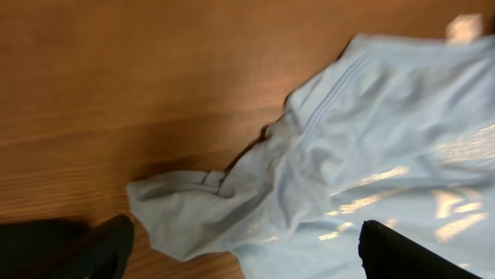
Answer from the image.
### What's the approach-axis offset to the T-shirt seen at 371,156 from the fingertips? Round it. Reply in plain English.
To be level with the T-shirt seen at 371,156, the gripper must still advance 16 centimetres.

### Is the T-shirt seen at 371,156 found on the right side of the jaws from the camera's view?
Yes.

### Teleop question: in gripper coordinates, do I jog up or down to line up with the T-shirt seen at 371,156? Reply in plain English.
In the end effector's frame, the vertical direction toward the T-shirt seen at 371,156 is down.

